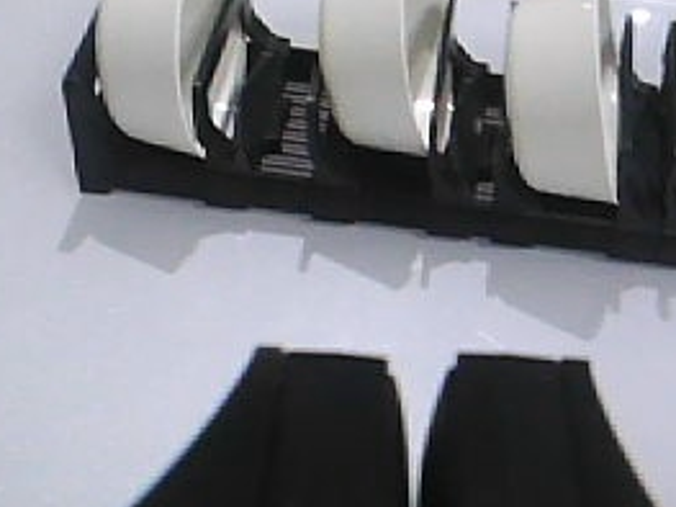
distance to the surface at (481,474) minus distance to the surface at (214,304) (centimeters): -53.0
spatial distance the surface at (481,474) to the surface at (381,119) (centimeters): 53.0
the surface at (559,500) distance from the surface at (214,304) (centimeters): 53.9
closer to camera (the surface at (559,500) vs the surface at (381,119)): surface at (559,500)
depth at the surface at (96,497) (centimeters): 55.8
